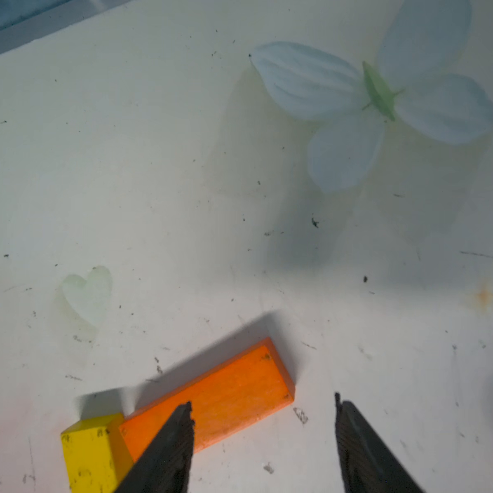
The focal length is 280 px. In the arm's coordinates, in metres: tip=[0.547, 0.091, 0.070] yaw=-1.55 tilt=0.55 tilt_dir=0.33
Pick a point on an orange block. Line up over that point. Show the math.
Orange block: pixel (247, 387)
Where the gripper would land: (272, 375)
Gap right in the picture ≈ -0.012 m
Gap up in the picture ≈ -0.007 m
Picture right, in the arm's axes = (cos(yaw), sin(yaw)) = (cos(-1.55), sin(-1.55)) = (0.021, -1.000)
Picture up, in the arm's axes = (-sin(yaw), cos(yaw)) = (1.000, 0.021)
Move = gap right * picture right + gap up * picture up = -0.012 * (0.021, -1.000) + (-0.007) * (1.000, 0.021) = (-0.007, 0.012) m
Target = tip + move = (0.547, 0.091) + (-0.007, 0.012) = (0.540, 0.103) m
Distance to move = sqrt((-0.007)^2 + 0.012^2) = 0.014 m
Lined up to begin with (within 0.02 m)? 0.014 < 0.02, so yes
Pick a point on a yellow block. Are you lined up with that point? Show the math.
Yellow block: pixel (98, 459)
Where the gripper would land: (272, 375)
Gap right in the picture ≈ -0.093 m
Gap up in the picture ≈ -0.047 m
Picture right, in the arm's axes = (cos(yaw), sin(yaw)) = (cos(-1.55), sin(-1.55)) = (0.021, -1.000)
Picture up, in the arm's axes = (-sin(yaw), cos(yaw)) = (1.000, 0.021)
Move = gap right * picture right + gap up * picture up = -0.093 * (0.021, -1.000) + (-0.047) * (1.000, 0.021) = (-0.049, 0.092) m
Target = tip + move = (0.547, 0.091) + (-0.049, 0.092) = (0.498, 0.183) m
Distance to move = sqrt((-0.049)^2 + 0.092^2) = 0.104 m
Lined up (within 0.02 m)? 0.104 >= 0.02, so no
